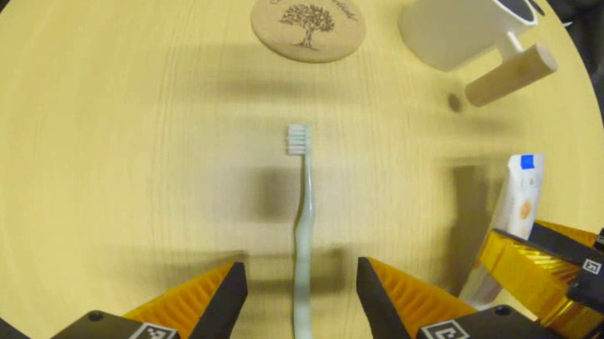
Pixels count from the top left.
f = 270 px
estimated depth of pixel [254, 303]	0.17 metres
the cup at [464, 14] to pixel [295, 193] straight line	0.19 metres
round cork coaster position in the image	[309, 22]
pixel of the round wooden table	[100, 142]
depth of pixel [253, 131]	0.18 metres
